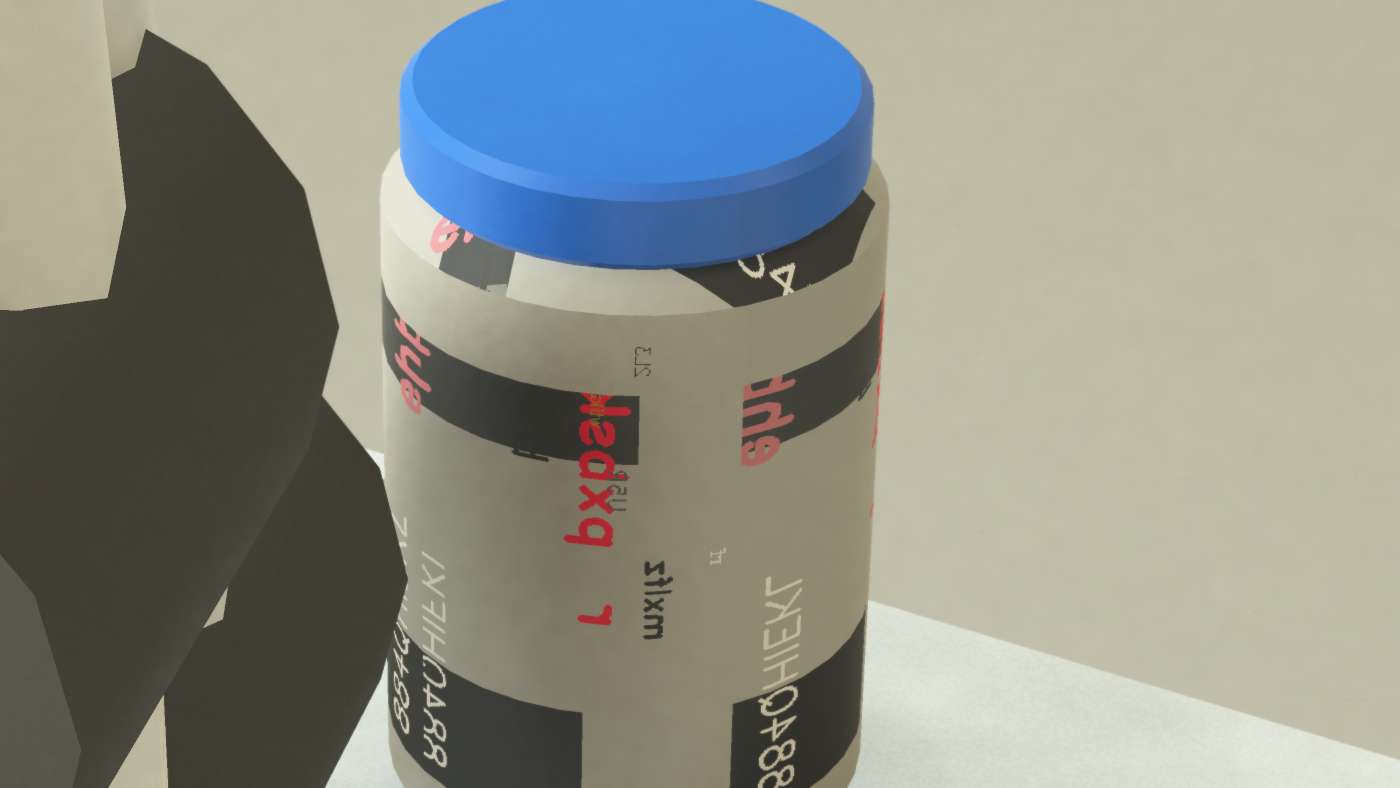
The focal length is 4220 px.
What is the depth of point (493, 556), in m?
0.674
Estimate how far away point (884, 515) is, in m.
2.413
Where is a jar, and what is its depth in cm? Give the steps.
Position in the image: (631, 397)
Opposite edges: (383, 394), (878, 394)
Size in the image = 878 - 383 = 495 px
True size ~ 8.0 cm
Distance from the camera = focal length * true size / size in the image = 4220 * 8.0 / 495 = 68.2 cm
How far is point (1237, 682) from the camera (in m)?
2.276
